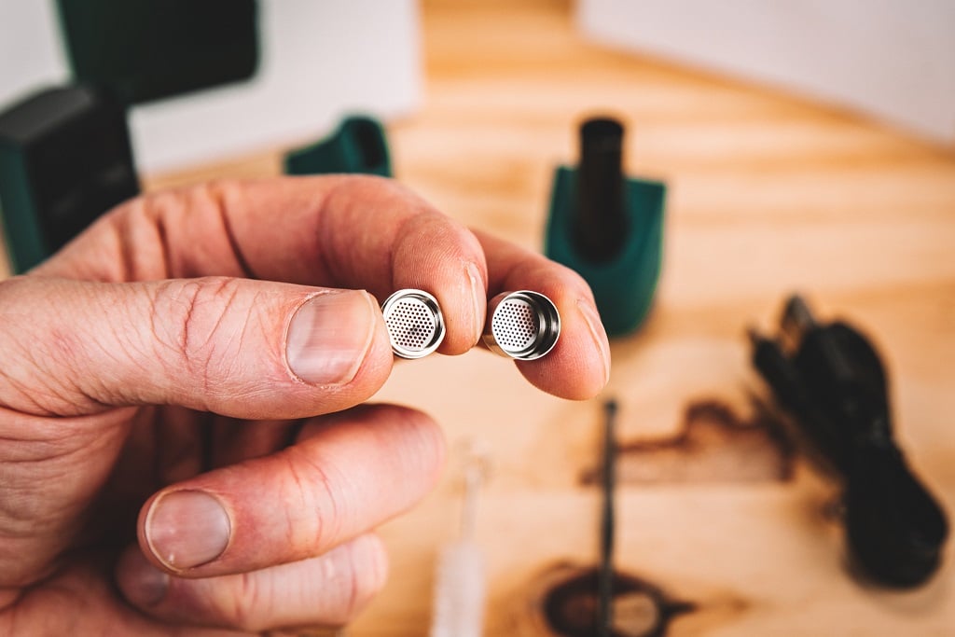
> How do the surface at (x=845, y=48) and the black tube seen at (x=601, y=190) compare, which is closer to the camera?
The black tube seen at (x=601, y=190) is closer to the camera.
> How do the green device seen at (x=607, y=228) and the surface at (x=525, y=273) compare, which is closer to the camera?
The surface at (x=525, y=273) is closer to the camera.
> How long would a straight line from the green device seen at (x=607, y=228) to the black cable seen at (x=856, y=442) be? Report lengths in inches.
They're about 3.6 in apart.
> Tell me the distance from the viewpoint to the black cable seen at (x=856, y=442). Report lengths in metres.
0.335 m from the camera.
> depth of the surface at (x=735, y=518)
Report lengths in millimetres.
About 339 mm.
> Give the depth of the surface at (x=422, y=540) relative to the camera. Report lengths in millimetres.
Estimated at 337 mm.
